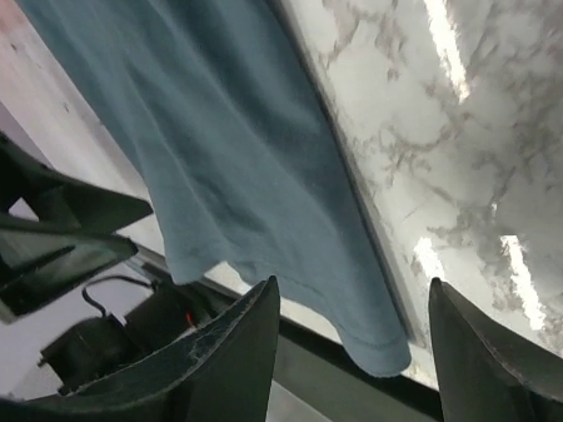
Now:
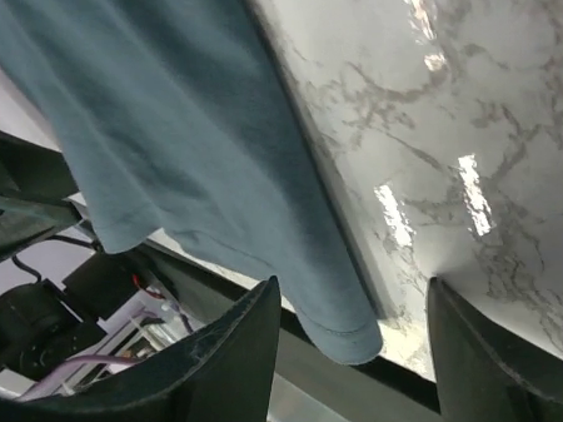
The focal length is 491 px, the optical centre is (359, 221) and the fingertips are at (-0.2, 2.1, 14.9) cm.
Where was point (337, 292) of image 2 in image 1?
[373, 307]
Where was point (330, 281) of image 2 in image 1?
[367, 297]
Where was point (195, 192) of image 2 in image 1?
[258, 226]
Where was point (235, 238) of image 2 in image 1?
[288, 267]
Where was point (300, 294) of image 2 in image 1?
[342, 312]
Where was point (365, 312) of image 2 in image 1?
[396, 329]
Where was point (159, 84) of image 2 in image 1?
[241, 140]
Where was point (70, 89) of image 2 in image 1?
[170, 143]
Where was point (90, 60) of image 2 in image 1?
[187, 122]
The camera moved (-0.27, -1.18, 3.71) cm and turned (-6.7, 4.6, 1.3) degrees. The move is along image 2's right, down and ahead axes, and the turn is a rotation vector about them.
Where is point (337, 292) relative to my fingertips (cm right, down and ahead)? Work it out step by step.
In image 1: (373, 307)
Lens distortion: small
Corrected for the turn = (373, 307) rotated by (6.7, -4.6, -1.3) degrees = (335, 249)
Shift in y = 249 - 292 = -43 px
Pixels from centre = 249 - 221 = 28 px
Depth = (focal length × move down - pixels from centre × move ahead) / shift = (491 × (-1.18) - 28 × 3.71) / (-43) = (-579.38 - 103.88) / (-43) = -683.26 / (-43) = 15.9 cm
Right of the camera = (x - centre x) × depth / focal length = (337 - 359) × 15.9 / 491 = -0.7 cm
Down from the camera = (y - centre y) × depth / focal length = (292 - 221) × 15.9 / 491 = 2.3 cm
From the fingertips = (right, down, depth) - fingertips = (-0.7, 2.3, 15.9) - (-0.2, 2.1, 14.9) = (-0.5, 0.2, 1.0) cm
Between the fingers? yes
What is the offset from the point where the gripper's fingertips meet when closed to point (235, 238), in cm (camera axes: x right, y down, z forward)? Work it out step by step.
In image 1: (288, 267)
Lens distortion: small
Corrected for the turn = (288, 267) rotated by (6.7, -4.6, -1.3) degrees = (248, 212)
Shift in y = 212 - 238 = -26 px
Pixels from centre = 212 - 221 = -9 px
Depth = (focal length × move down - pixels from centre × move ahead) / shift = (491 × (-1.18) - (-9) × 3.71) / (-26) = (-579.38 - (-33.39)) / (-26) = -545.99 / (-26) = 21.0 cm
Right of the camera = (x - centre x) × depth / focal length = (235 - 359) × 21.0 / 491 = -5.3 cm
Down from the camera = (y - centre y) × depth / focal length = (238 - 221) × 21.0 / 491 = 0.7 cm
From the fingertips = (right, down, depth) - fingertips = (-5.3, 0.7, 21.0) - (-0.2, 2.1, 14.9) = (-5.1, -1.4, 6.1) cm
Between the fingers? no
